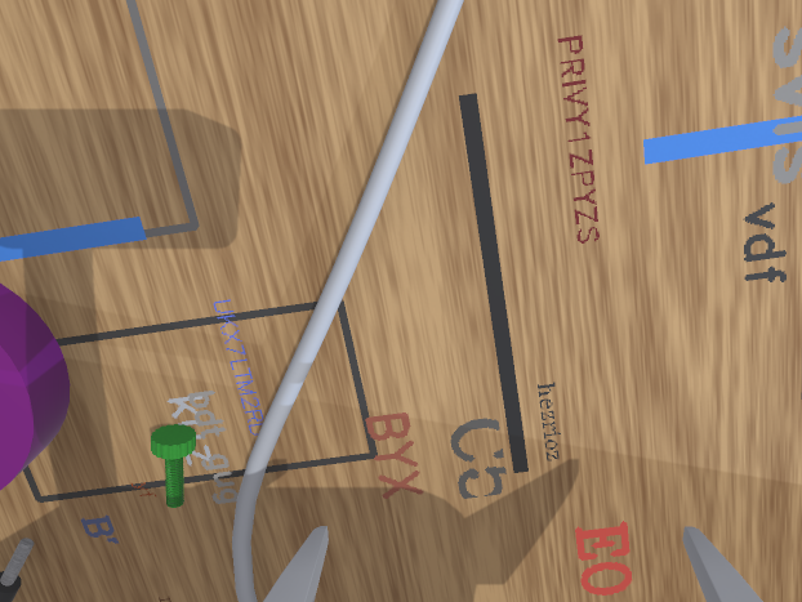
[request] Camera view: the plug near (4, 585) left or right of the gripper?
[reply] Left
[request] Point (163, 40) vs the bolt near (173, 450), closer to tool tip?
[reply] The bolt near (173, 450)
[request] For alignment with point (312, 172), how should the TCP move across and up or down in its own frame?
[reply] 1.9 inches left, then 2.9 inches up
